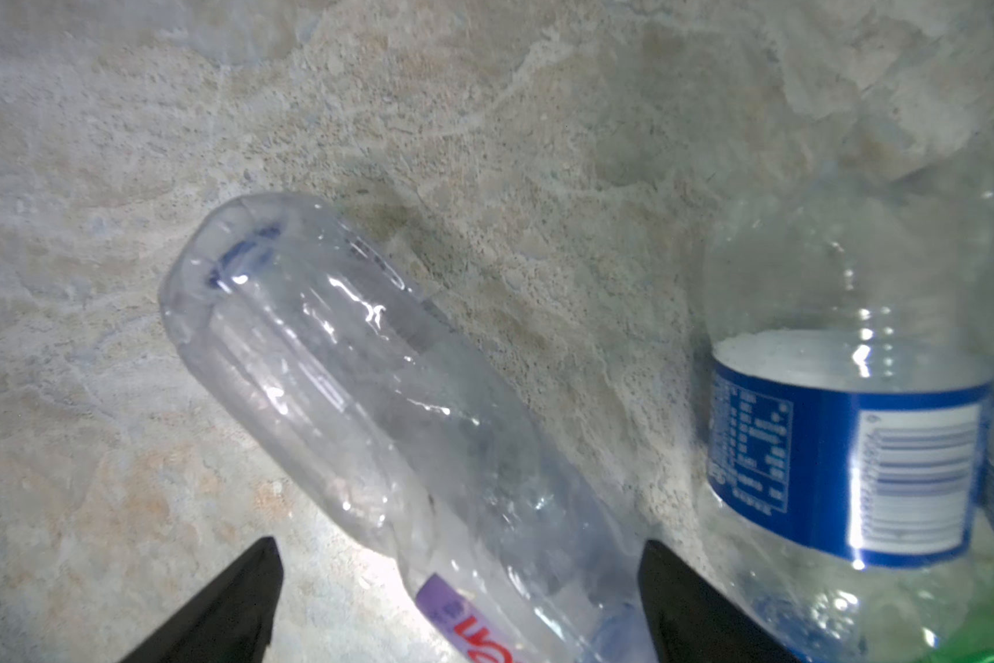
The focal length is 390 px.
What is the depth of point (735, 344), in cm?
11.3
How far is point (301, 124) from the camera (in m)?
0.124
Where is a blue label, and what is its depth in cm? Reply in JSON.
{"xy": [851, 471], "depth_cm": 9.1}
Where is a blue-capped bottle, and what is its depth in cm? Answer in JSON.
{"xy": [855, 405], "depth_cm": 8.9}
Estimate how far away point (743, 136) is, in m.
0.132
